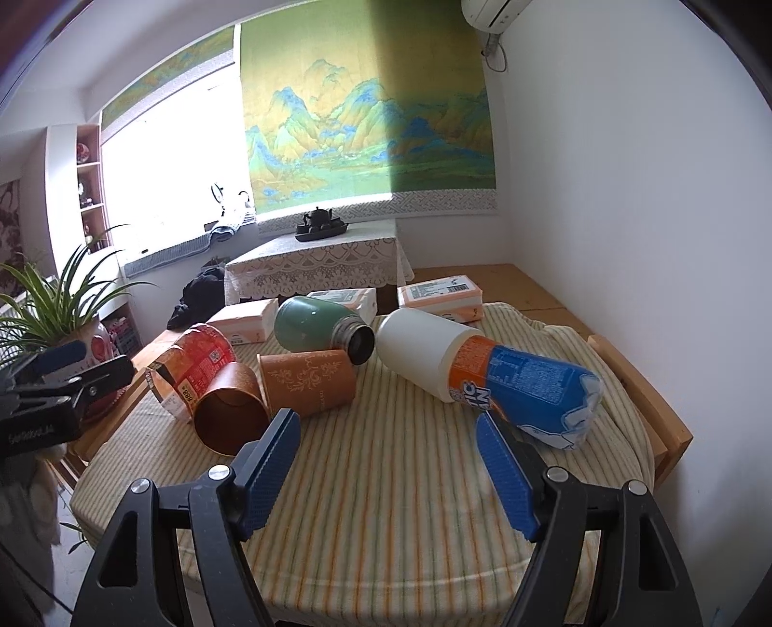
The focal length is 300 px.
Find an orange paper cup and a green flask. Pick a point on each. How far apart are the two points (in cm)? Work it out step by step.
Orange paper cup: pixel (314, 382), depth ≈ 25.4 cm
Green flask: pixel (307, 323), depth ≈ 32.4 cm
Offset across the image ≈ 6.0 cm
Depth offset = 32.4 - 25.4 = 7.0 cm
Total distance = sqrt(offset across the image^2 + depth offset^2) = sqrt(6.0^2 + 7.0^2) = 9.2 cm
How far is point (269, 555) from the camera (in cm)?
15.0
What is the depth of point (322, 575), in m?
0.14
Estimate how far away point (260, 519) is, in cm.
6.6
